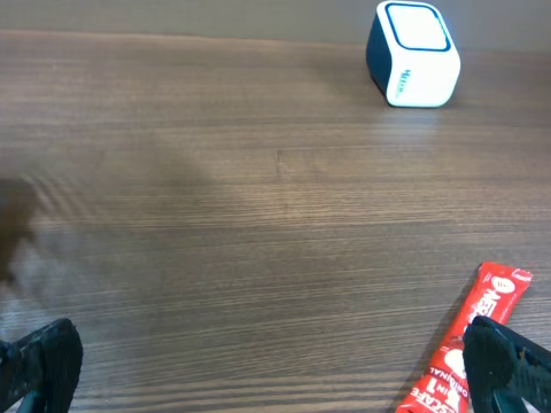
Measured from the camera, pixel 266,270 is 0.272 m away.
Looking through the camera, pixel 530,212 is about 0.347 m away.
From where the picture was taken, pixel 550,179 is about 0.390 m away.
The 3D distance between pixel 374,390 and pixel 126,243 comes to 0.196 m.
